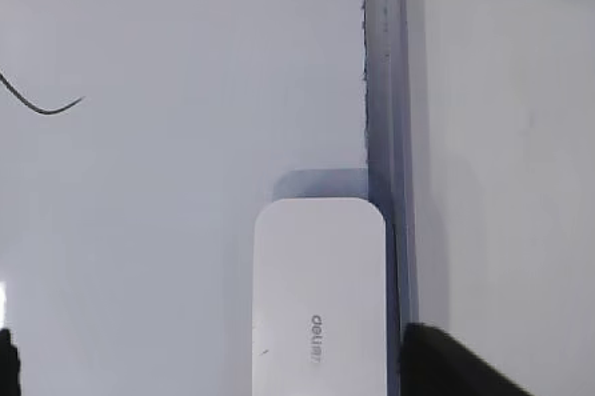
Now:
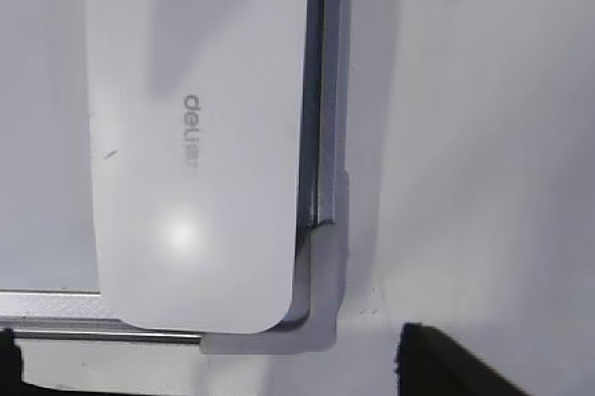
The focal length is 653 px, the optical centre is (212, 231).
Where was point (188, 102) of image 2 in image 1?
[314, 319]
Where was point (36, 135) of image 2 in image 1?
[208, 342]
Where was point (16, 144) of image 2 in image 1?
[195, 348]
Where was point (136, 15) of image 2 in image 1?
[283, 268]
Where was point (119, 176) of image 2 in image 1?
[269, 366]
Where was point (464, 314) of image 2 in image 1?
out of view
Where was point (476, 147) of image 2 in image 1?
[515, 356]
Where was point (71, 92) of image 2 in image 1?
[233, 314]
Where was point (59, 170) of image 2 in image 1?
[222, 366]
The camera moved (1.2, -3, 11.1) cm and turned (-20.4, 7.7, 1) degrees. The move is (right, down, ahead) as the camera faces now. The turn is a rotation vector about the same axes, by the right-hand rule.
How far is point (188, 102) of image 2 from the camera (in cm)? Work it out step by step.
Same point in image 1: (314, 319)
Lens distortion: small
Without the rotation = (314, 319) rotated by (20.4, -7.7, -1) degrees = (225, 82)
Parallax in x = 225 - 188 = 37 px
Pixels from centre = 225 - 212 = 13 px
Depth = (focal length × move right - pixels from centre × move ahead) / parallax = (653 × 1.2 - 13 × 11.1) / 37 = (783.6 - 144.3) / 37 = 639.3 / 37 = 17.3 cm
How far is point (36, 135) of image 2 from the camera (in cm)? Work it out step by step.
Same point in image 1: (208, 342)
Lens distortion: small
Without the rotation = (208, 342) rotated by (20.4, -7.7, -1) degrees = (118, 107)
Parallax in x = 118 - 36 = 82 px
Pixels from centre = 118 - 212 = -94 px
Depth = (focal length × move right - pixels from centre × move ahead) / parallax = (653 × 1.2 - (-94) × 11.1) / 82 = (783.6 - (-1043.4)) / 82 = 1827 / 82 = 22.3 cm
